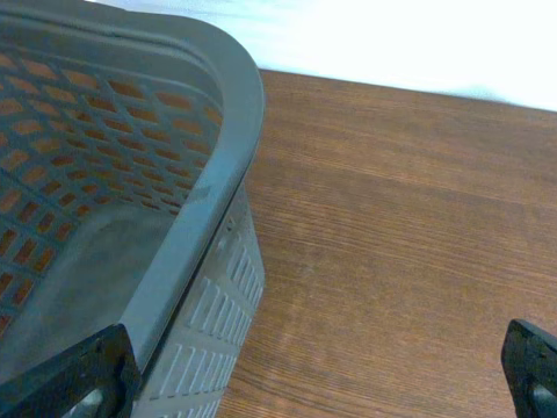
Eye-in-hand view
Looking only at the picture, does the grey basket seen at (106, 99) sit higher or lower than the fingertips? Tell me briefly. In the picture, the grey basket seen at (106, 99) appears higher than the fingertips.
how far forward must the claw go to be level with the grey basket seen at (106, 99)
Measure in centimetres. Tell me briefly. The grey basket is 20.3 centimetres ahead.
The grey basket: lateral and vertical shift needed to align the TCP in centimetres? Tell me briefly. Shift 15.2 centimetres to the left and 2.6 centimetres up.
